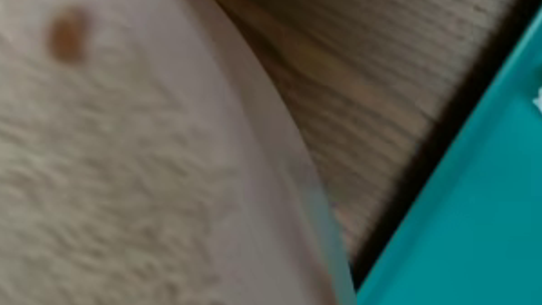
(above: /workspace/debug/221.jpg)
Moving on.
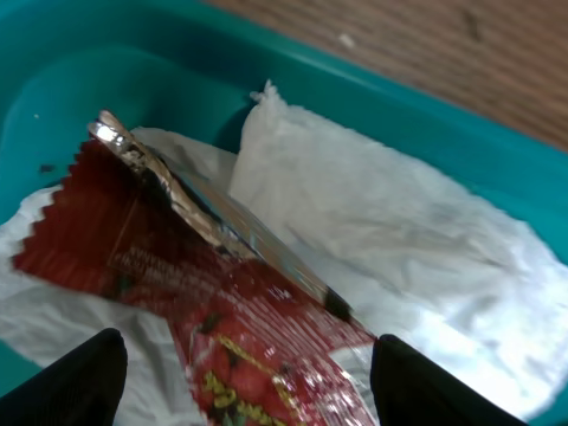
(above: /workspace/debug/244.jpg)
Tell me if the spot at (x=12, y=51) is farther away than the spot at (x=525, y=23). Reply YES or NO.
NO
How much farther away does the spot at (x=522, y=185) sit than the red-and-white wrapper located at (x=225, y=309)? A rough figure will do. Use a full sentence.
The spot at (x=522, y=185) sits deeper in the scene than the red-and-white wrapper located at (x=225, y=309), by 0.03 metres.
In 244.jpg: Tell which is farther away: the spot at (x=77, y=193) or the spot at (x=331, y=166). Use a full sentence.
For the spot at (x=77, y=193) versus the spot at (x=331, y=166), the deeper object is the spot at (x=331, y=166).
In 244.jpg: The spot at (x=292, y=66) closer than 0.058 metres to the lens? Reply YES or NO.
NO
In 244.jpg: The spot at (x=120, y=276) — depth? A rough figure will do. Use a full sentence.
From the look of it, the spot at (x=120, y=276) is 0.09 metres from the camera.
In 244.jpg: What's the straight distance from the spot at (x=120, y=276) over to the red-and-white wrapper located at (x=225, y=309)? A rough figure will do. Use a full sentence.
The spot at (x=120, y=276) and the red-and-white wrapper located at (x=225, y=309) are 0.03 metres apart.
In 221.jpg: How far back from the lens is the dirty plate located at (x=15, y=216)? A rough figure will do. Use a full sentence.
The photo places the dirty plate located at (x=15, y=216) at a depth of 0.12 metres.
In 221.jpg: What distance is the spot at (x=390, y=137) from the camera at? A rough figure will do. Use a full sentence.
Looking through the camera, the spot at (x=390, y=137) is about 0.21 metres away.
